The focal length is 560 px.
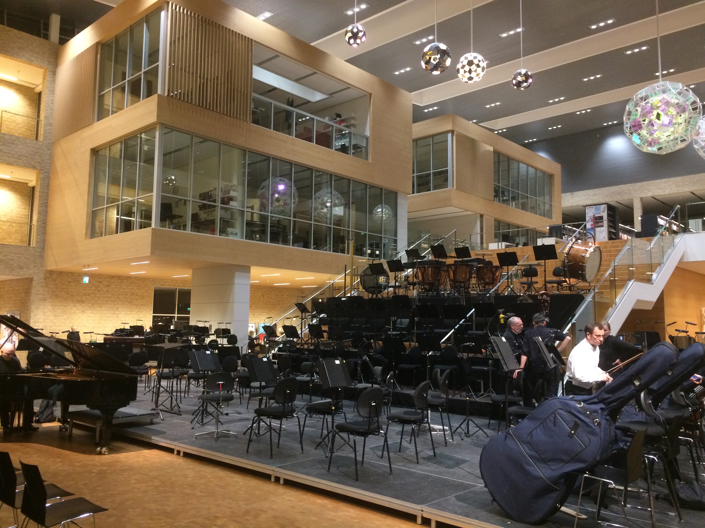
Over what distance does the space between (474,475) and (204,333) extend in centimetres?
1074

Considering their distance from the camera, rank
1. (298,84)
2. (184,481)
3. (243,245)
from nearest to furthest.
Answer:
(184,481) → (243,245) → (298,84)

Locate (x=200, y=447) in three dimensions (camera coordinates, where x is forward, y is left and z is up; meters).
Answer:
(7.28, 1.99, -2.40)

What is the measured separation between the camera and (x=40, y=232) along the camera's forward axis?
697 inches

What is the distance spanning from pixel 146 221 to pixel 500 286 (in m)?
9.29

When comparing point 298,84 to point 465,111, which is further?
point 465,111

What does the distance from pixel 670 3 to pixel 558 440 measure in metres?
18.5

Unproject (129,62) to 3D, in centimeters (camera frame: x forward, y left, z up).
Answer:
(1611, 645, 585)

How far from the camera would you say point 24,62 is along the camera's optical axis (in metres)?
17.8

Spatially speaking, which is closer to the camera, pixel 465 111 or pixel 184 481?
pixel 184 481

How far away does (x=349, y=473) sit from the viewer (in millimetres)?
6109

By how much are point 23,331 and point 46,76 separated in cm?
1415

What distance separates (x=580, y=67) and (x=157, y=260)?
17.6m

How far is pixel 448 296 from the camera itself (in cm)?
1307

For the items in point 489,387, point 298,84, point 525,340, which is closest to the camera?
point 525,340

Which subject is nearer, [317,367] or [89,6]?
[317,367]

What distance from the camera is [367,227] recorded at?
2005cm

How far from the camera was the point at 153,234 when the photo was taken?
14180 millimetres

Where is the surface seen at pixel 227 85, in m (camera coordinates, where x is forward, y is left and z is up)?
(16.34, 3.68, 5.24)

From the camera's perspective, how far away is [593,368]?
19.7 feet

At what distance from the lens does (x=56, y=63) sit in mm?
18672

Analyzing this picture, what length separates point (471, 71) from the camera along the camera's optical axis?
34.4 feet

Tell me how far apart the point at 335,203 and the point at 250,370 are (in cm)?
1103
